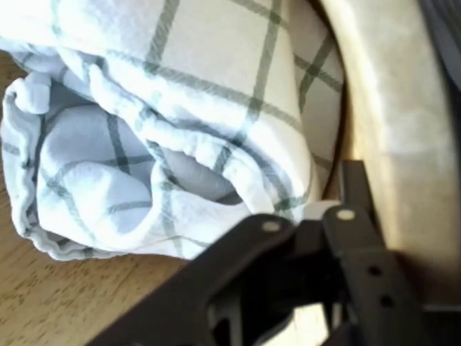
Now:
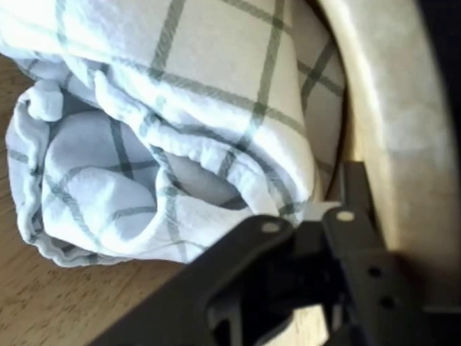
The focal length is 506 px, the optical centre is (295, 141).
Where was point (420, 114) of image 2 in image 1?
moved
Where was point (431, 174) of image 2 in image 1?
moved
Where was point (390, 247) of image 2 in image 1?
moved
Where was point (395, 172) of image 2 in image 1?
moved
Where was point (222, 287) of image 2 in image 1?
on the gripper
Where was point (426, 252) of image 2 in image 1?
moved
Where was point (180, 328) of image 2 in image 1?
on the gripper
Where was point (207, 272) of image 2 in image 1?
on the gripper
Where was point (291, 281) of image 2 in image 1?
on the gripper
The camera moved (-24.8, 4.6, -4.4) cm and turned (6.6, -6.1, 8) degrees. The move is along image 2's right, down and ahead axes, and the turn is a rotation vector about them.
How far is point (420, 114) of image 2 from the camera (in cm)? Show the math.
Match in image 1: it moved, so can't triangulate
Estimated depth ≈ 11.6 cm
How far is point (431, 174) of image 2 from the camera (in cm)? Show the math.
Match in image 1: it moved, so can't triangulate
Estimated depth ≈ 11.8 cm
